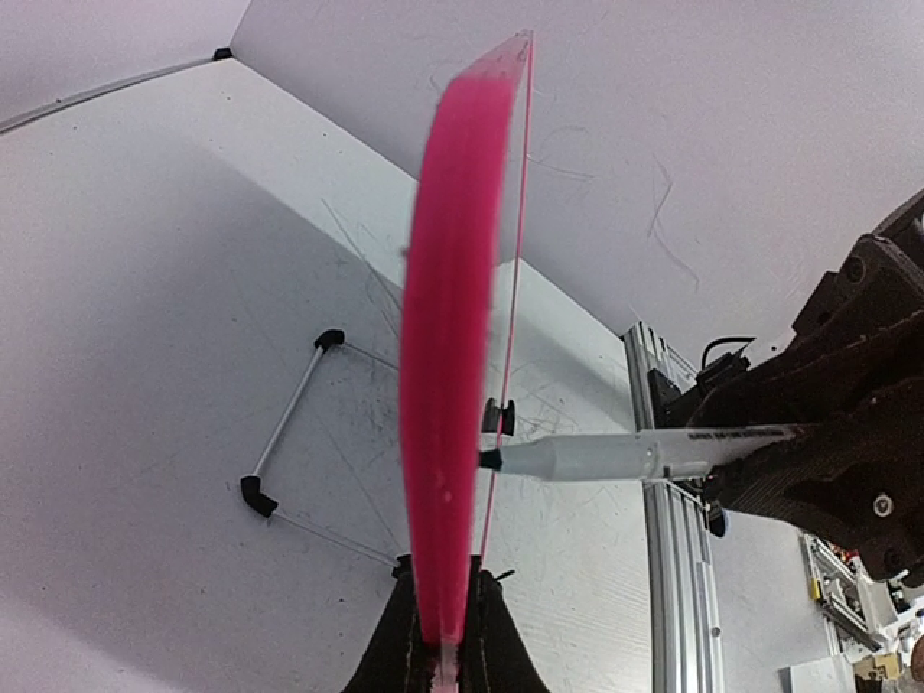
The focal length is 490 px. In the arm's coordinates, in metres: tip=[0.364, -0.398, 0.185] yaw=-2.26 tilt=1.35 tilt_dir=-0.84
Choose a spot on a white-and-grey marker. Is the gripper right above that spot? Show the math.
White-and-grey marker: pixel (661, 454)
Going straight down, the gripper lands at: (251, 671)
Gap right in the picture ≈ 0.012 m
Gap up in the picture ≈ 0.010 m
Picture right, in the arm's axes = (cos(yaw), sin(yaw)) = (cos(-2.26), sin(-2.26)) = (-0.636, -0.772)
Picture up, in the arm's axes = (-sin(yaw), cos(yaw)) = (0.772, -0.636)
Move = gap right · picture right + gap up · picture up = 0.012 · (-0.636, -0.772) + 0.010 · (0.772, -0.636) = (0.000, -0.016) m
Goal = tip + move = (0.364, -0.398) + (0.000, -0.016) = (0.364, -0.414) m
Distance to move = √(0.000² + (-0.016)²) = 0.016 m
Lined up (within 0.02 m)? 0.016 < 0.02, so yes
